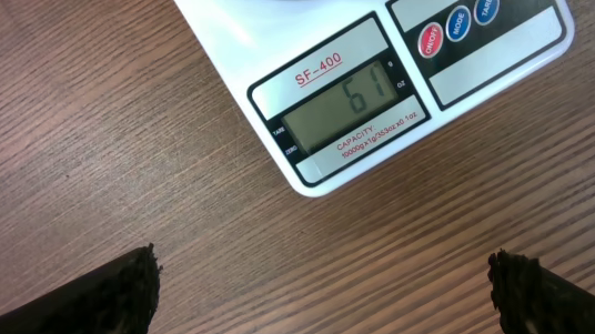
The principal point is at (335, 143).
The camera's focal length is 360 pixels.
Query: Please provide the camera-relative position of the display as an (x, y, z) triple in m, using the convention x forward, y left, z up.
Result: (0.164, -0.013, 0.023)
